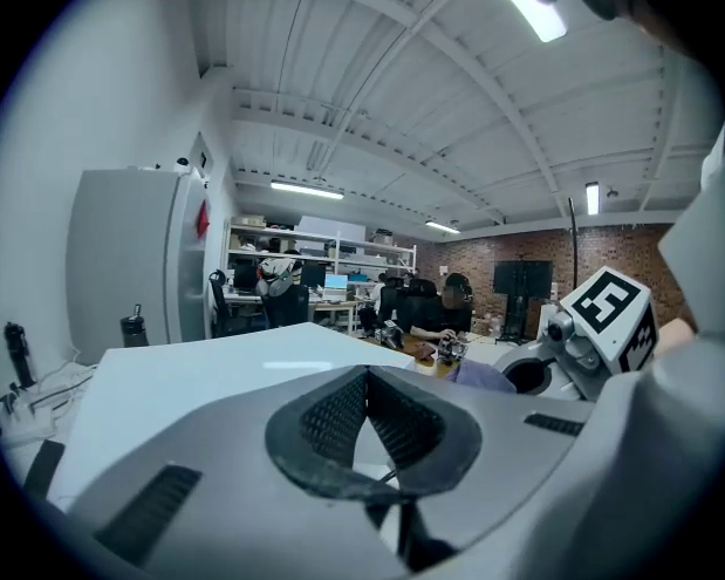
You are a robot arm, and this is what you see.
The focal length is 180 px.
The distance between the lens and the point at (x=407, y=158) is 83 in.
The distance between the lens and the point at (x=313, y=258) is 123 in.
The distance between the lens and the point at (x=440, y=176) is 96 in.
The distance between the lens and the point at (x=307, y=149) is 81 in.
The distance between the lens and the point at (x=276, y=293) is 50 in.
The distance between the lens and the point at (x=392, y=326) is 43 in.
